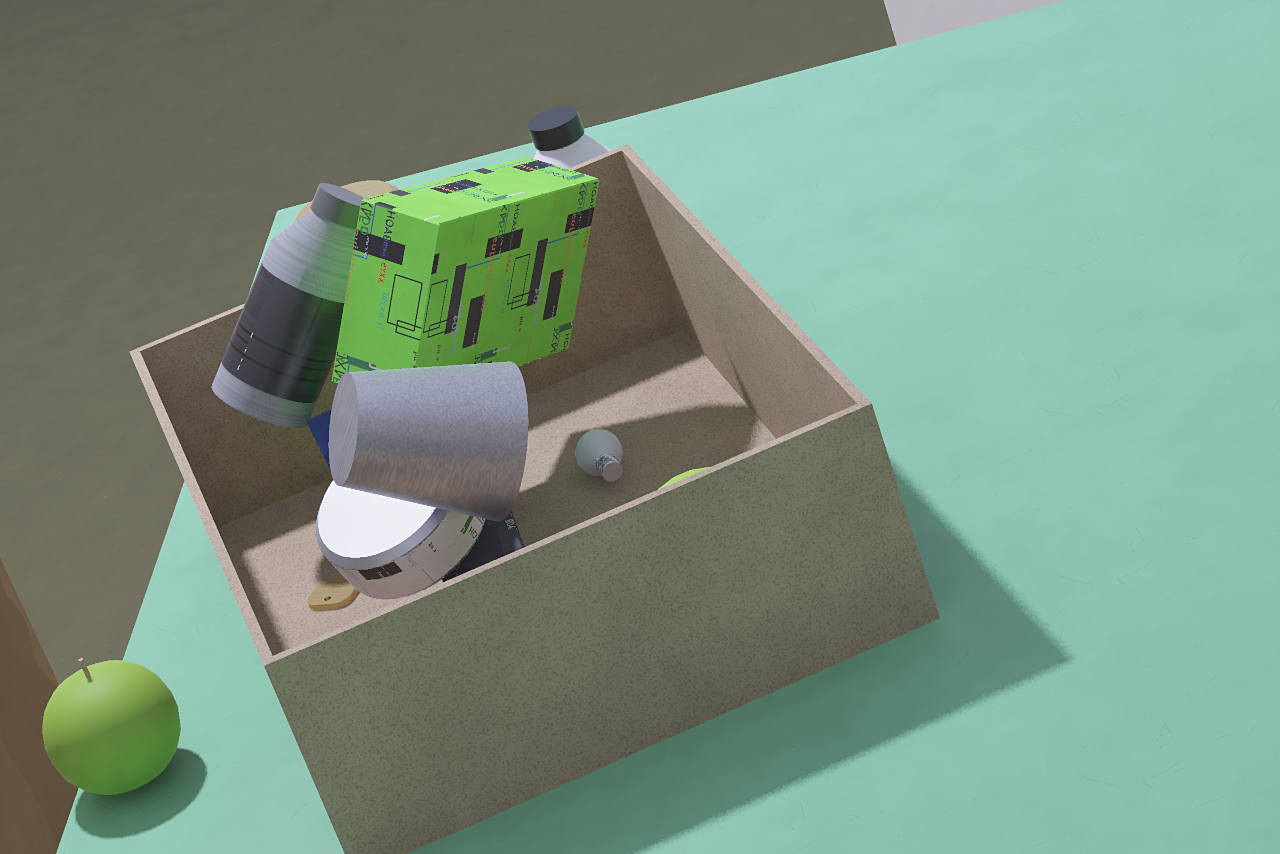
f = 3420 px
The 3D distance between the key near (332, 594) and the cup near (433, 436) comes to 0.21 meters.
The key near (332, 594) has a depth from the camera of 1.81 meters.
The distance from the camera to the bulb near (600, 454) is 1.82 meters.
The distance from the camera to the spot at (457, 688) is 1.55 meters.
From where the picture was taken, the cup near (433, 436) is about 1.62 meters away.
